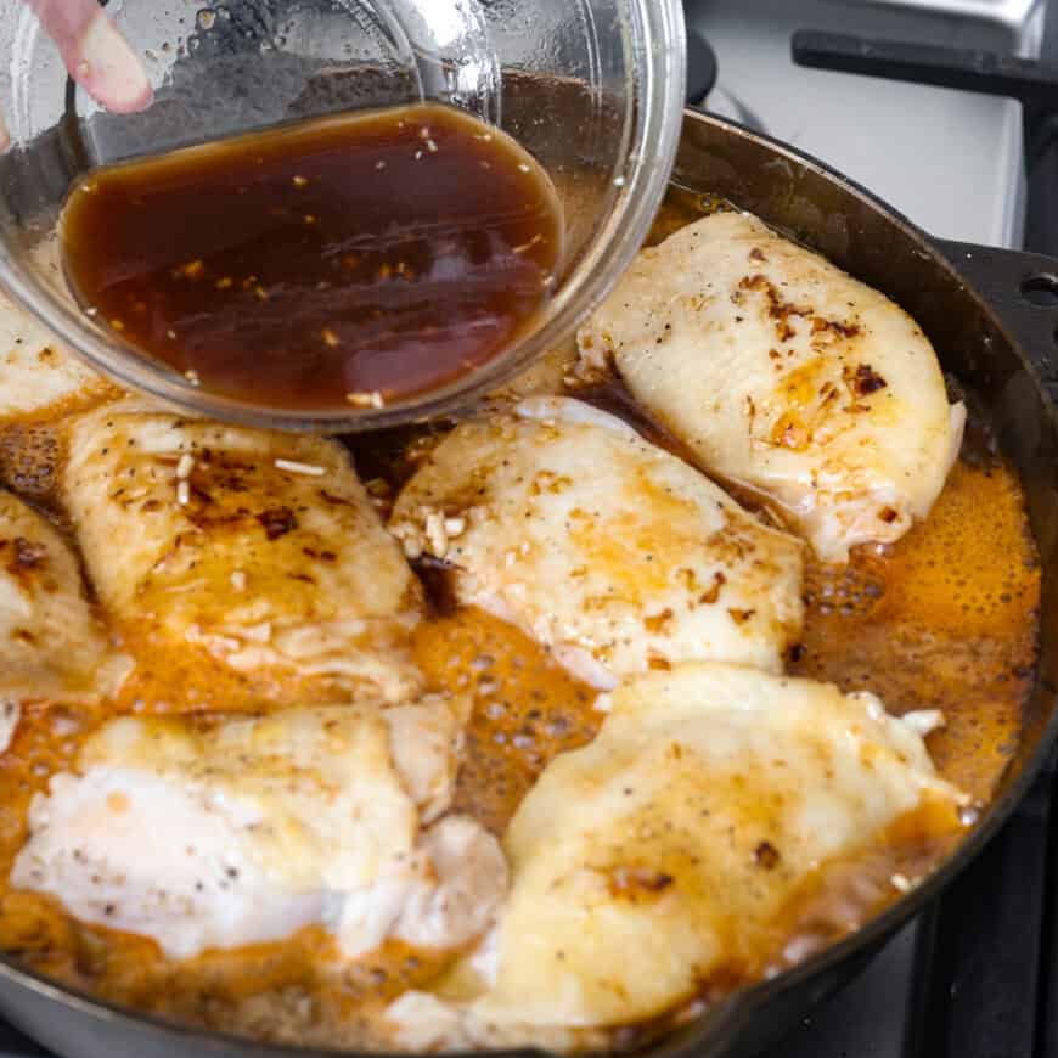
<question>Can you estimate how long the pale chicken piece at x=682, y=853 is?
1) 25.5 centimeters
2) 13.6 centimeters</question>
<answer>2) 13.6 centimeters</answer>
